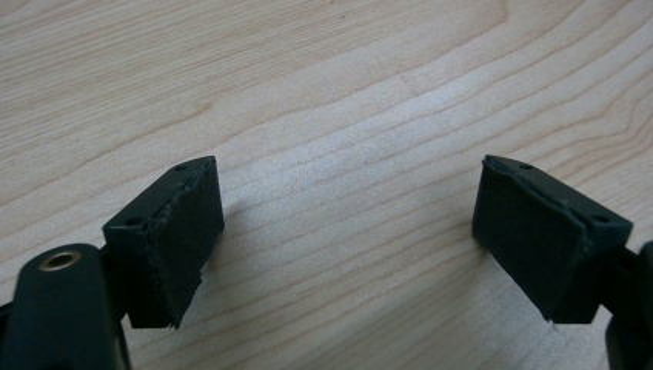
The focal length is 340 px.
**Give me the depth of the point at (151, 190).**
0.071m

**camera distance: the point at (642, 156) less than the point at (25, 36)?**
Yes

**the depth at the point at (194, 36)?**
0.133m

**How far does the camera sit from the point at (365, 88)?**
0.123m

**What is the direct line distance between the point at (151, 190) and the point at (194, 36)?**
0.088m

**Let me check the distance from the point at (365, 88) to the point at (642, 156).**
0.096m

**Give the 3D distance separating the point at (25, 36) and the point at (239, 45).**
0.085m

**Taking 0.06m as the threshold, is the point at (239, 45) beyond it from the camera?**
Yes

